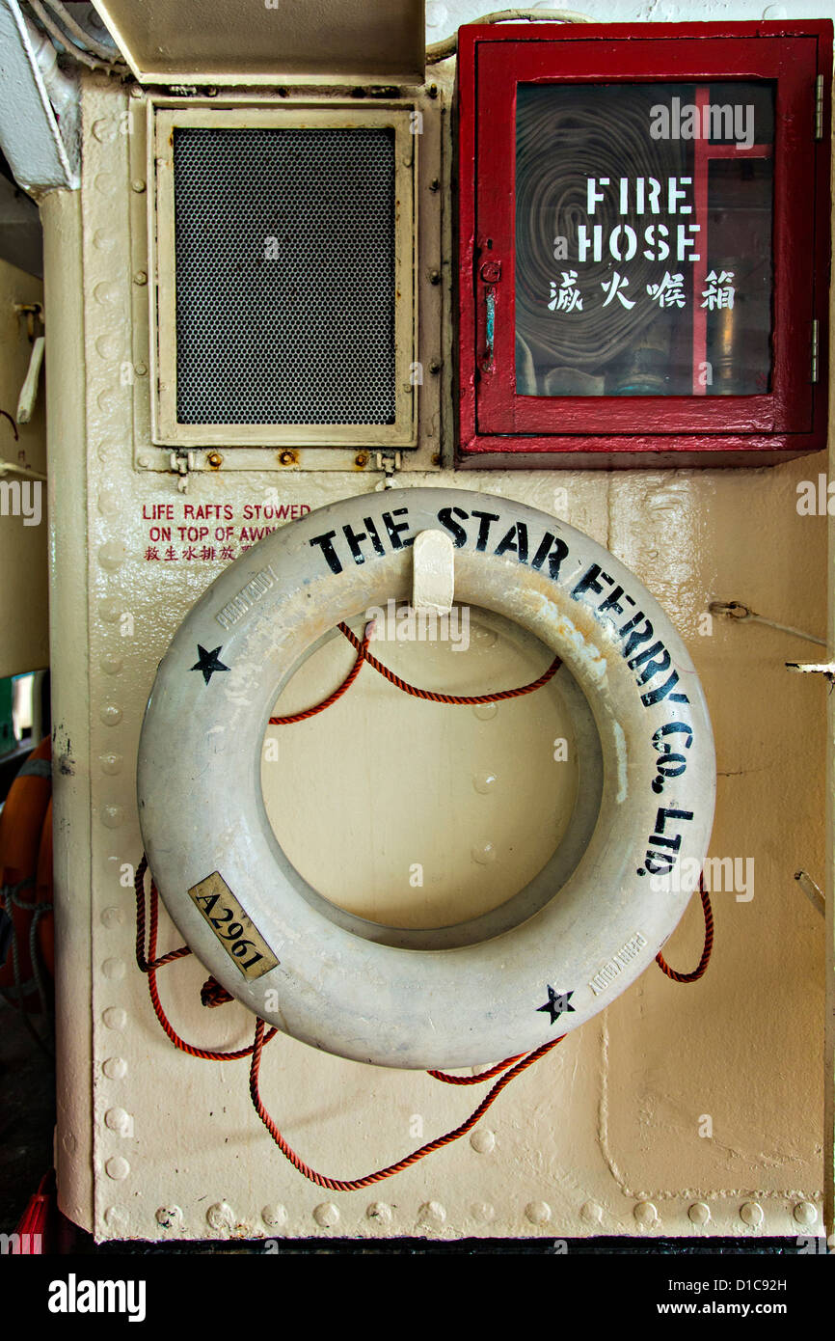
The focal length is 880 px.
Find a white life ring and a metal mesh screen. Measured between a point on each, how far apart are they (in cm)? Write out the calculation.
White life ring: at (497, 947), depth: about 110.4 cm
Metal mesh screen: at (284, 275), depth: about 120.4 cm
Difference in the image plane: about 93.0 cm
Depth difference = 120.4 - 110.4 = 10.0 cm
Total distance = sqrt(difference in the image plane^2 + depth difference^2) = sqrt(93.0^2 + 10.0^2) = 93.5 cm
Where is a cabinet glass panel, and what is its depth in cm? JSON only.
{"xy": [645, 239], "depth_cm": 112.5}
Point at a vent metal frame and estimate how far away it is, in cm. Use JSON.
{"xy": [169, 292], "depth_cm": 120.3}
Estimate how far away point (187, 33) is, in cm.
113.9
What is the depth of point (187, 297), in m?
1.208
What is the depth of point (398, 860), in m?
1.264
